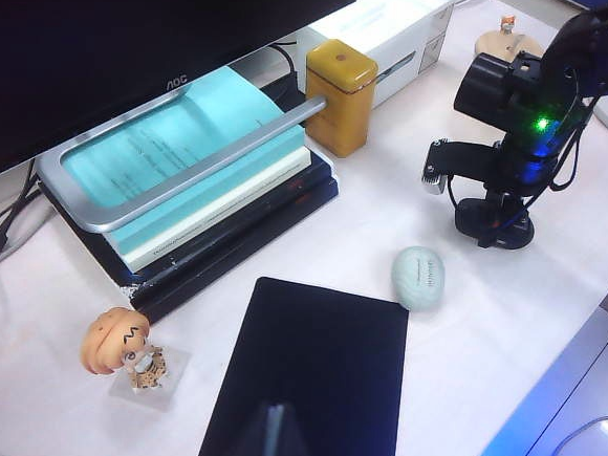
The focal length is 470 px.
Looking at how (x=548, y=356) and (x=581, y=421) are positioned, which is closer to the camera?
(x=548, y=356)

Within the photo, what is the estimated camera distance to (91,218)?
0.49m

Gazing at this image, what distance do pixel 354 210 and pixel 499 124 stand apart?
22.1cm

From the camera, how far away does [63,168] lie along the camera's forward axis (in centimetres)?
52.9

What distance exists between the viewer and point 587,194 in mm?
652

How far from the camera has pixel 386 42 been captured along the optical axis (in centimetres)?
65.3

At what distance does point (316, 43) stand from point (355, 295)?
14.21 inches

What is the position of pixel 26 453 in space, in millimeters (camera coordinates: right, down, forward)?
(-258, 210, 456)

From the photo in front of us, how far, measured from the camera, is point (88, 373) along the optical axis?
0.50 metres

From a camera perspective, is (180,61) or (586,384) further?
(586,384)

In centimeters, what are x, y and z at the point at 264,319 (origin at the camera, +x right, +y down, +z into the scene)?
(-4.4, 10.2, 53.6)

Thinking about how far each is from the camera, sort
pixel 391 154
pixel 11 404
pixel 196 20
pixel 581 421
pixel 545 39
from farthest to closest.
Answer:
pixel 581 421 → pixel 545 39 → pixel 391 154 → pixel 11 404 → pixel 196 20

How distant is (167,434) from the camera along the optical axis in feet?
1.53

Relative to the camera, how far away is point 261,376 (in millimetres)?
498

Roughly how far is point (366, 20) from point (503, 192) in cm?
32.8

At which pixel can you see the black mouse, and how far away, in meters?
(492, 223), 0.547 meters

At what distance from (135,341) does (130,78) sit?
23.5cm

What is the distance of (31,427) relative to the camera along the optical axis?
470 mm
